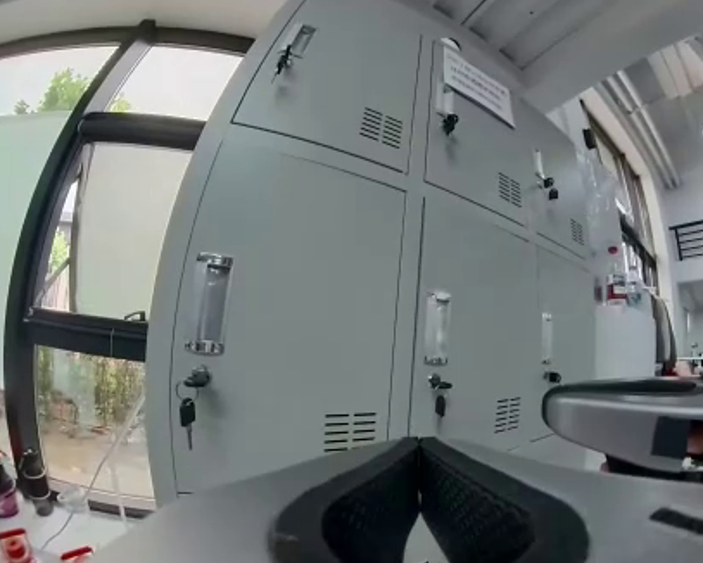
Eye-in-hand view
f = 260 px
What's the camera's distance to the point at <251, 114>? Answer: I'd estimate 33.5 centimeters.
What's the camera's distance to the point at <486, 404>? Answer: I'd estimate 36.0 centimeters.
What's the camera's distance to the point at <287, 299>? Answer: I'd estimate 30.8 centimeters.
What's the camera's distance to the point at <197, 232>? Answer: I'd estimate 29.3 centimeters.
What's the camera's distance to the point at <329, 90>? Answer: I'd estimate 37.8 centimeters.
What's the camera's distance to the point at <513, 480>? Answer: I'd estimate 5.4 centimeters.
